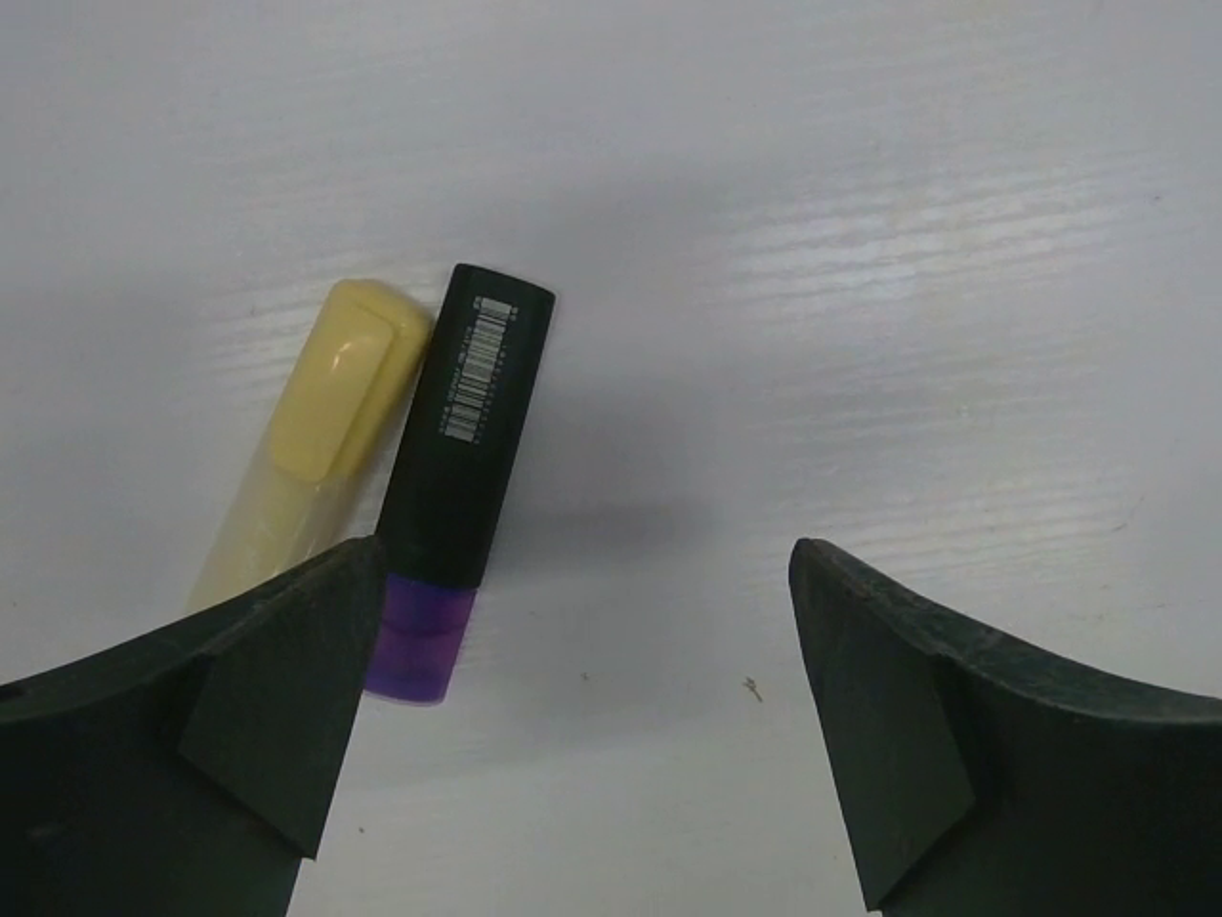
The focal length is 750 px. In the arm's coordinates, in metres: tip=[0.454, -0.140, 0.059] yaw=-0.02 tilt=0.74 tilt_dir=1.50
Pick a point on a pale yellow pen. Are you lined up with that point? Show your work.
Pale yellow pen: at (358, 362)
Spot straight below the gripper: (585, 511)
Error right in the image ~ -0.049 m
Error up in the image ~ 0.037 m
Image right, in the arm's axes = (cos(yaw), sin(yaw)) = (cos(-0.02), sin(-0.02)) = (1.000, -0.020)
Image up, in the arm's axes = (-sin(yaw), cos(yaw)) = (0.020, 1.000)
Move = error right * image right + error up * image up = -0.049 * (1.000, -0.020) + 0.037 * (0.020, 1.000) = (-0.048, 0.038) m
New position = tip + move = (0.454, -0.140) + (-0.048, 0.038) = (0.406, -0.102) m
Distance to move = sqrt((-0.048)**2 + 0.038**2) = 0.061 m
Lined up (within 0.02 m)? 0.061 >= 0.02, so no
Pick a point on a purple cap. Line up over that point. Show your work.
Purple cap: at (426, 616)
Spot straight below the gripper: (585, 511)
Error right in the image ~ -0.038 m
Error up in the image ~ -0.022 m
Image right, in the arm's axes = (cos(yaw), sin(yaw)) = (cos(-0.02), sin(-0.02)) = (1.000, -0.020)
Image up, in the arm's axes = (-sin(yaw), cos(yaw)) = (0.020, 1.000)
Move = error right * image right + error up * image up = -0.038 * (1.000, -0.020) + (-0.022) * (0.020, 1.000) = (-0.038, -0.021) m
New position = tip + move = (0.454, -0.140) + (-0.038, -0.021) = (0.416, -0.161) m
Distance to move = sqrt((-0.038)**2 + (-0.021)**2) = 0.043 m
Lined up before the move (within 0.02 m)? 0.043 >= 0.02, so no
